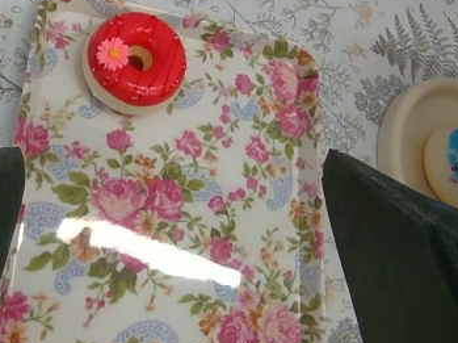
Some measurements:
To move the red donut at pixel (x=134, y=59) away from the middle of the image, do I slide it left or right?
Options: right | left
left
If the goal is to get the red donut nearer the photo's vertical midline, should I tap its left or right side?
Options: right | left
left
